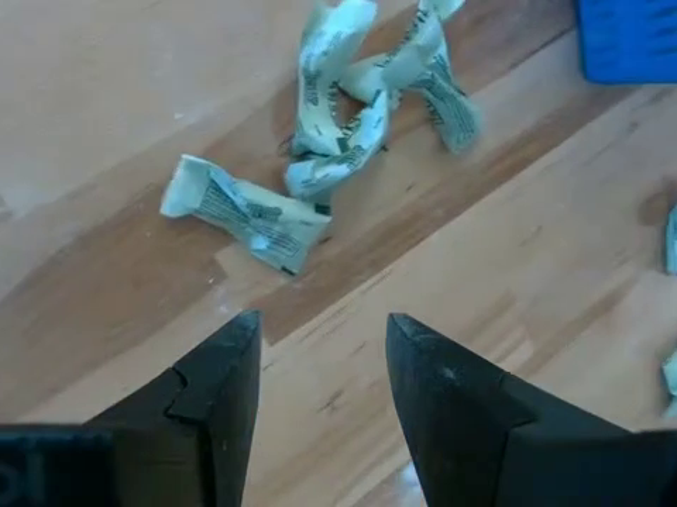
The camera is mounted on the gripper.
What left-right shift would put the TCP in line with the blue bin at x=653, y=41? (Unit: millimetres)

The left/right displacement of the blue bin relative to the tool tip is 135mm to the right.

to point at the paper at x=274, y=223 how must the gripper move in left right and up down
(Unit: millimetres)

The sideways and vertical offset from the gripper's axis to the paper at x=274, y=223 is 15mm to the left and 11mm up.

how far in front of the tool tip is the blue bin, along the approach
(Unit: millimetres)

The blue bin lies ahead of the gripper tips, along the gripper axis, by 103mm.

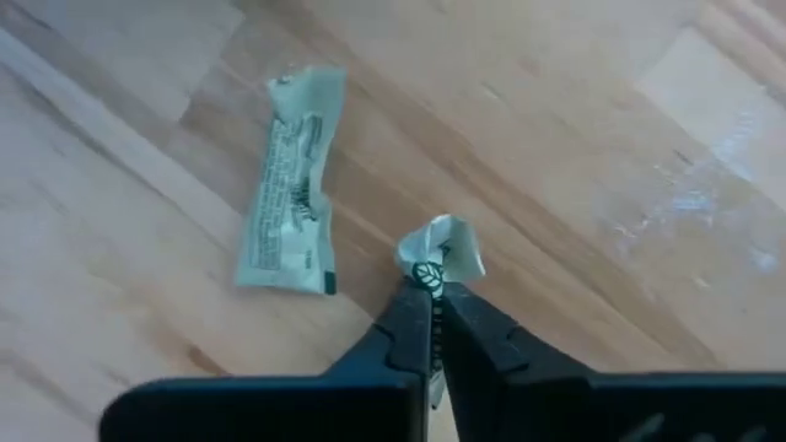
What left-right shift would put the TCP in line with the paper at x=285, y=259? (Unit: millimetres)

The left/right displacement of the paper at x=285, y=259 relative to the tool tip is 41mm to the left.

